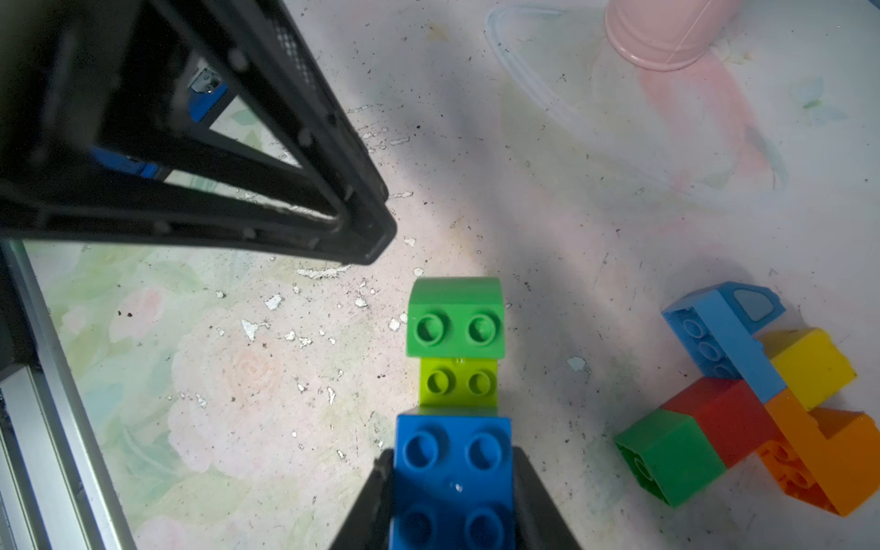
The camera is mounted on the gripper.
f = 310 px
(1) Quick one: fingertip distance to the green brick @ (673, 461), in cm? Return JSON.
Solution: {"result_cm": 16.1}
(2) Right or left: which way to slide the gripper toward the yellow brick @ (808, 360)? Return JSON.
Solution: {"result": "right"}
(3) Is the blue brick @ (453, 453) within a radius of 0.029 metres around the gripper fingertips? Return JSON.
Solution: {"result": true}
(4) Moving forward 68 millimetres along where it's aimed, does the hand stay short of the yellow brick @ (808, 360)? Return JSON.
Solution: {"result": true}
